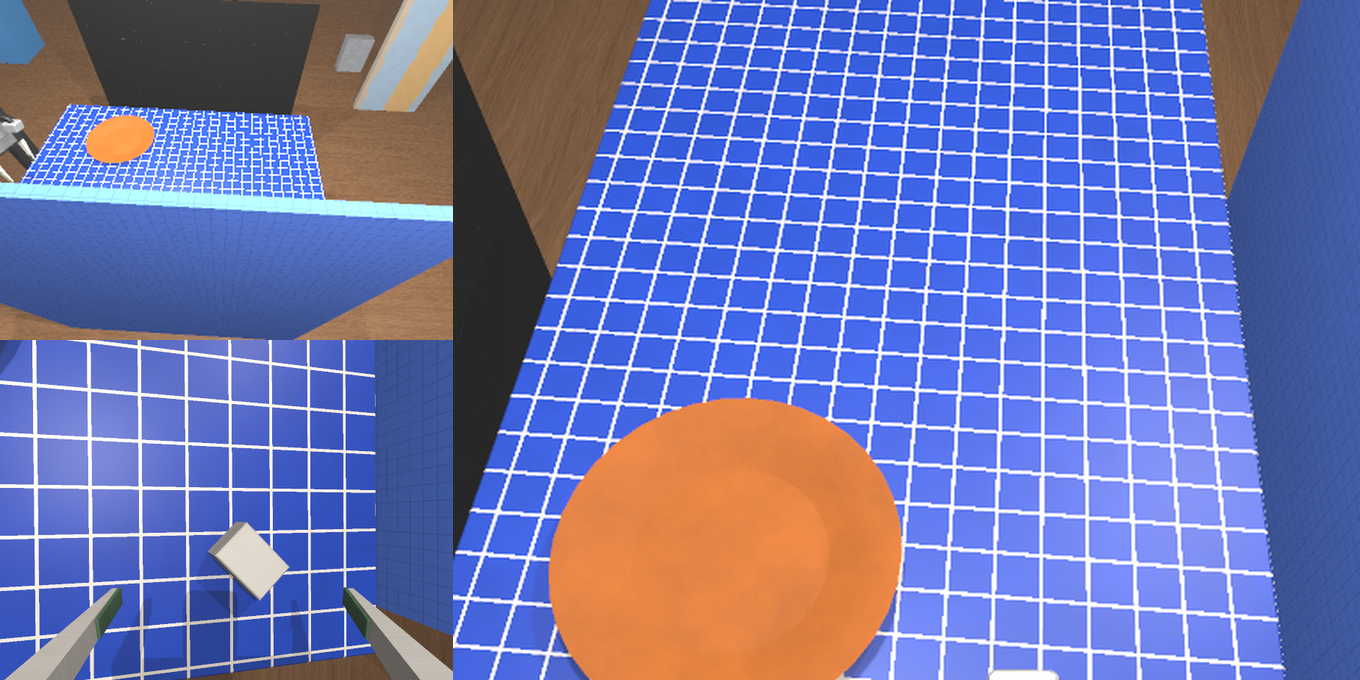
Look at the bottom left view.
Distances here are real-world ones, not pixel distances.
[request] How far off is the spot at pixel <124, 525> from the spot at pixel <436, 496>?
[reply] 339 millimeters
[request] From this vantage point, how far off is the block at <249, 559>?
[reply] 211 millimeters
[request] Is it the spot at pixel <138, 641> or the spot at pixel <427, 530> that's closer to the camera?
[reply] The spot at pixel <138, 641>
[request] the spot at pixel <436, 496> further from lens than the spot at pixel <124, 525>
Yes or no?
[reply] Yes
[request] How far apart are the spot at pixel <427, 530> and the block at <249, 559> in real space, point to point?
[reply] 269 millimeters
[request] Length of the straight line joining the spot at pixel <165, 451> and the spot at pixel <150, 457>?
[reply] 12 millimeters
